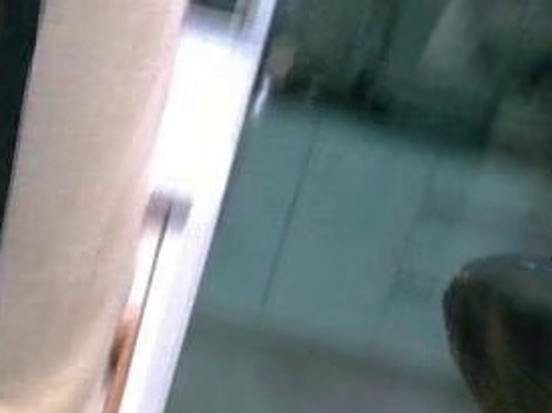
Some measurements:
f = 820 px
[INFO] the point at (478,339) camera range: 97 millimetres
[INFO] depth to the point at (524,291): 91 millimetres
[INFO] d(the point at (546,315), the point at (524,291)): 8 millimetres
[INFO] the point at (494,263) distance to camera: 106 millimetres
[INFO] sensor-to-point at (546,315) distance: 84 millimetres
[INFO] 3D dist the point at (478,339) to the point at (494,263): 13 millimetres
